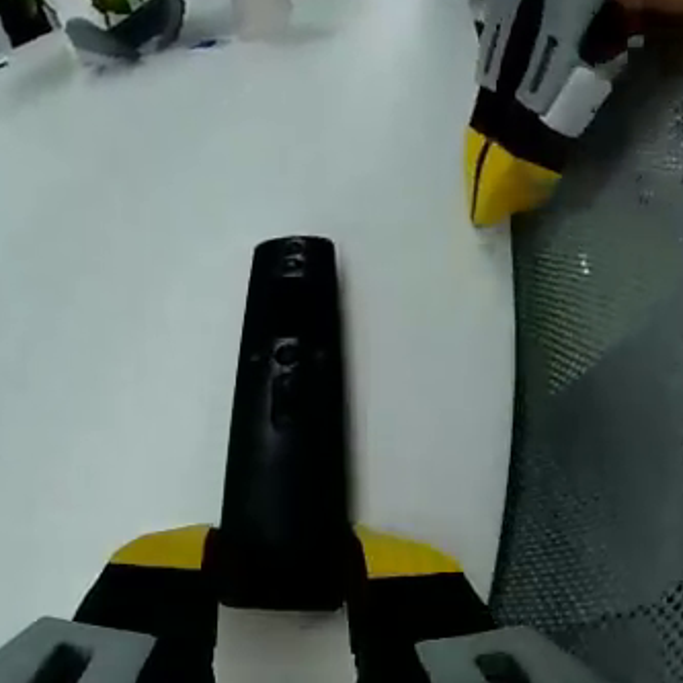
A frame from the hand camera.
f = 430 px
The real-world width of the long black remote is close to 3.5 centimeters.
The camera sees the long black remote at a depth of 10.4 centimeters.
